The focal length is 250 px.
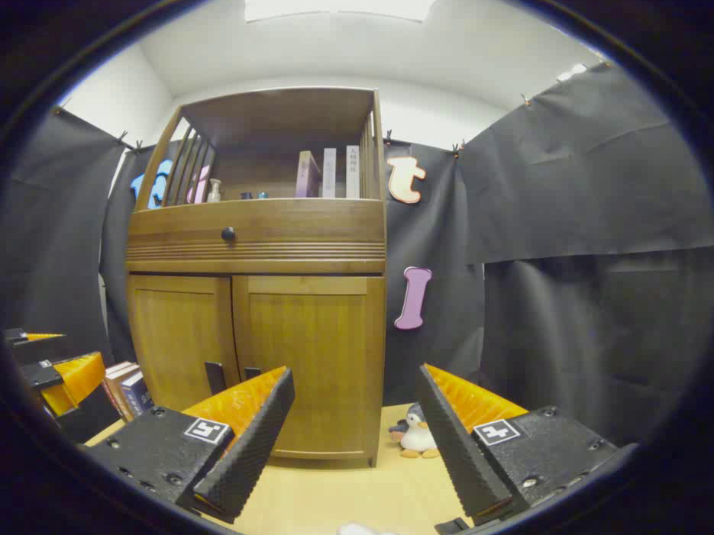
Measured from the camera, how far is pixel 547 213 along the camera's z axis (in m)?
0.596

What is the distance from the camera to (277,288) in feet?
1.316

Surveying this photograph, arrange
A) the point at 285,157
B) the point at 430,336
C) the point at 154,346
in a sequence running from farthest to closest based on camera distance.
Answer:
the point at 430,336 > the point at 285,157 > the point at 154,346

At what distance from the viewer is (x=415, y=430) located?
0.496m

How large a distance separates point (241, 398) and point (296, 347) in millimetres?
323

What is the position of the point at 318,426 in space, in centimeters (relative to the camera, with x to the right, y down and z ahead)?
(-8.0, 37.7, 40.4)

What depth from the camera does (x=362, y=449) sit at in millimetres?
414

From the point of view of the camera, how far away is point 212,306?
0.386m

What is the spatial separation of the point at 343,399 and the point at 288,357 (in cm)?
14.6

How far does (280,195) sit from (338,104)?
39.2cm

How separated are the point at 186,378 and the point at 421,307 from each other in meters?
0.873

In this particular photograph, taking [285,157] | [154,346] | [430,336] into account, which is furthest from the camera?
[430,336]

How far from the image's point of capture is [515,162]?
0.718 meters

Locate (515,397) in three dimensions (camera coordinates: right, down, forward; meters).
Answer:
(0.594, 0.542, 0.639)

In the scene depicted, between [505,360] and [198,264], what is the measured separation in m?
1.040

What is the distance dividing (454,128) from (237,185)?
1.185 m

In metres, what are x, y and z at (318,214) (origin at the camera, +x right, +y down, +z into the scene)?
(-0.069, -0.108, 0.419)

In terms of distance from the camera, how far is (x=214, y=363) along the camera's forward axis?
0.351 meters

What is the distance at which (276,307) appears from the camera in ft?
1.320

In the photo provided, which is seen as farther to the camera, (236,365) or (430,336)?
(430,336)

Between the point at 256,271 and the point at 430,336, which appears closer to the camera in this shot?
the point at 256,271

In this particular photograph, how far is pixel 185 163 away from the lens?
525 mm

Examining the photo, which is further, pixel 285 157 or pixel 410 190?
pixel 410 190
